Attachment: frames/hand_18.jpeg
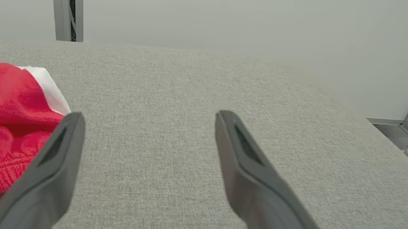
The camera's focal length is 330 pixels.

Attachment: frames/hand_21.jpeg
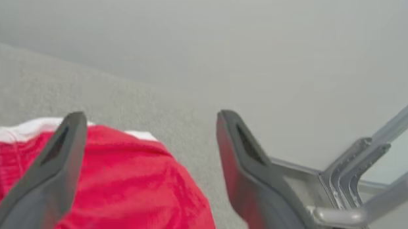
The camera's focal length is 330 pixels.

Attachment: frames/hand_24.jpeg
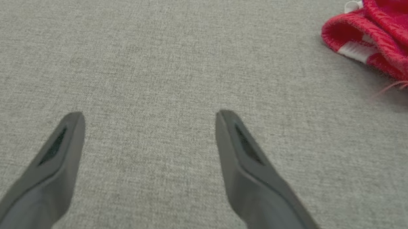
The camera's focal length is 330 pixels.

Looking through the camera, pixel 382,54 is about one hundred ninety-four millimetres away.
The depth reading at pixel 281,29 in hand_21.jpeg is five hundred seventy-four millimetres.
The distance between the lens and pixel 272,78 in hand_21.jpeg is six hundred fifty-one millimetres.
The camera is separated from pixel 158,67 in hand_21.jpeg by five hundred sixty-six millimetres.
